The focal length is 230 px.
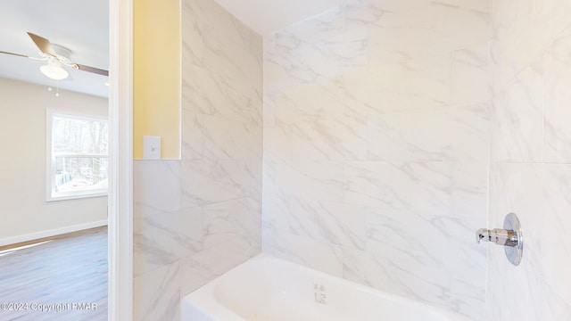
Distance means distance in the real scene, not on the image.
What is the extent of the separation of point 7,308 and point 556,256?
3.66m

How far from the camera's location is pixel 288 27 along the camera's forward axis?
1.87 metres

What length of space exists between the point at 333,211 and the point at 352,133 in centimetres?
59

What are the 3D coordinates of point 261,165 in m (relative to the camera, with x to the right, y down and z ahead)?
(-0.21, 0.04, 2.02)

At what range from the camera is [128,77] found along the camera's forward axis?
114 centimetres

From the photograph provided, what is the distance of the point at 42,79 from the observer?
3.57 m

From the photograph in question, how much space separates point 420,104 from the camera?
137 centimetres

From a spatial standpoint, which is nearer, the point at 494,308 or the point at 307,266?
the point at 494,308

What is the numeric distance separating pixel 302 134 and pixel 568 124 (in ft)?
4.59

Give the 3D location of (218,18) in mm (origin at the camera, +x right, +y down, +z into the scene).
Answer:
(-482, -1019, 1628)

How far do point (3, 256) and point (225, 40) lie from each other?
4.19 m

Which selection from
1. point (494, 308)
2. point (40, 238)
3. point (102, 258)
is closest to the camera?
point (494, 308)

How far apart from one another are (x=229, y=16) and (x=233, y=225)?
1.59 metres

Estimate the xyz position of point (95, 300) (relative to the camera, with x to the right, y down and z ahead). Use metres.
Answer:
(-1.83, 1.36, 2.19)

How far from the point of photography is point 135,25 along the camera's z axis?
3.91 ft

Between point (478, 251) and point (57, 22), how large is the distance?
12.0ft

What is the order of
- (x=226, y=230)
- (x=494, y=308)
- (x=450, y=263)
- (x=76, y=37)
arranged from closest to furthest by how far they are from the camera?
(x=494, y=308), (x=450, y=263), (x=226, y=230), (x=76, y=37)

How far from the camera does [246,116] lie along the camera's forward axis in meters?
1.87

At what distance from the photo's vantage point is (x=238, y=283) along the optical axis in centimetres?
173

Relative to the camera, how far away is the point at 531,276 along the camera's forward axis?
67cm

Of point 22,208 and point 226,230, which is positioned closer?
point 226,230

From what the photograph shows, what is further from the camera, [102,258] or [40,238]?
[40,238]

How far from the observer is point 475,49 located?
1.24 m
